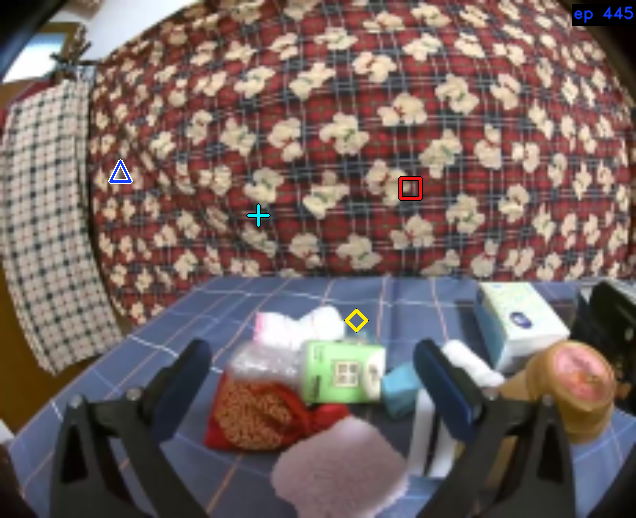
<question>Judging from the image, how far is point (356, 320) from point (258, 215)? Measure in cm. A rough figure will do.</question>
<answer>Taking depth into account, point (356, 320) and point (258, 215) are 25 cm apart.</answer>
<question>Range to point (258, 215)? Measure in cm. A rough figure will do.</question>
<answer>The camera depth at point (258, 215) is 42 cm.</answer>
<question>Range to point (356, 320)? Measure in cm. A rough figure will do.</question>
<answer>The distance from the camera to point (356, 320) is 31 cm.</answer>
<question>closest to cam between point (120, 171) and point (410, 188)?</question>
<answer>In the comparison between point (120, 171) and point (410, 188), the closer to the camera is point (410, 188).</answer>
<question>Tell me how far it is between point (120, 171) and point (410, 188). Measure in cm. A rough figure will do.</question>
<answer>The distance from point (120, 171) to point (410, 188) is 74 cm.</answer>
